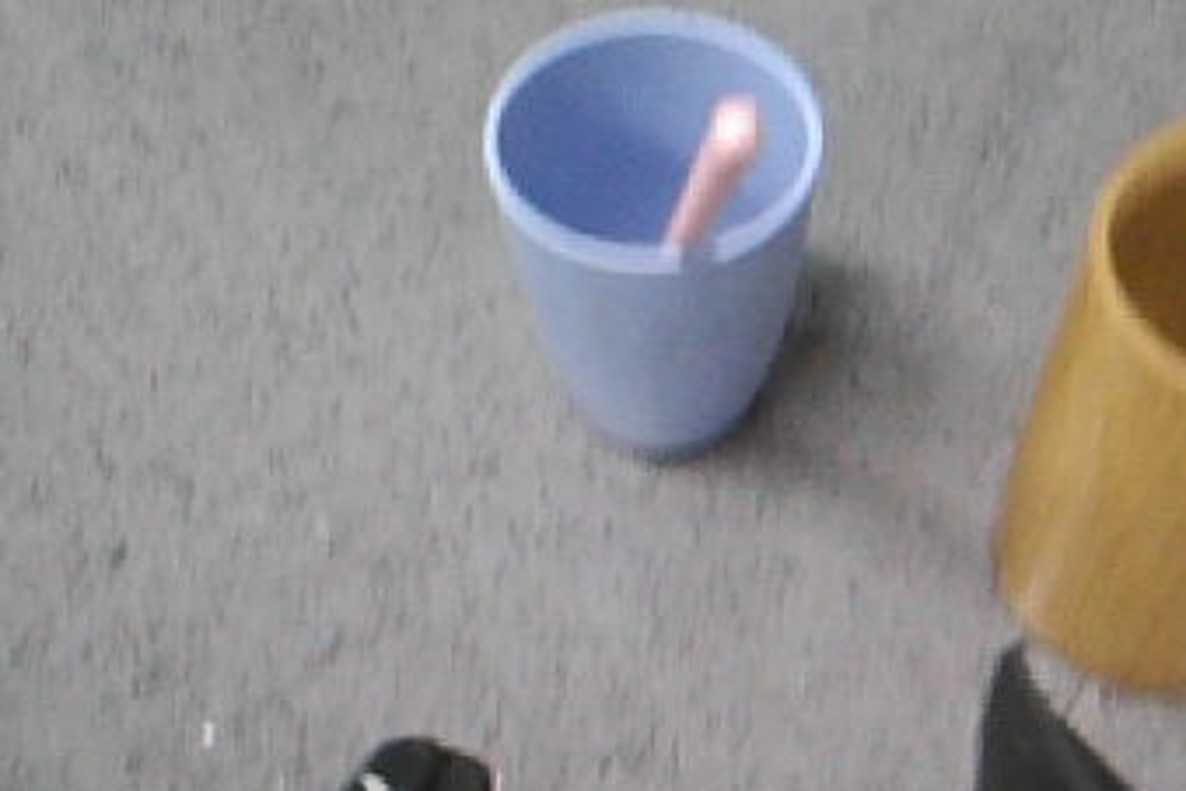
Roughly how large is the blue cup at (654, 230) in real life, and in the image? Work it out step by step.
Actual size: about 11.8 cm
Edge pixels: (654, 12), (654, 456)
Size in pixels = 456 - 12 = 444 px
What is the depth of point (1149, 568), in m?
0.382
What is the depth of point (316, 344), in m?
0.494
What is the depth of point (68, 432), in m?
0.477
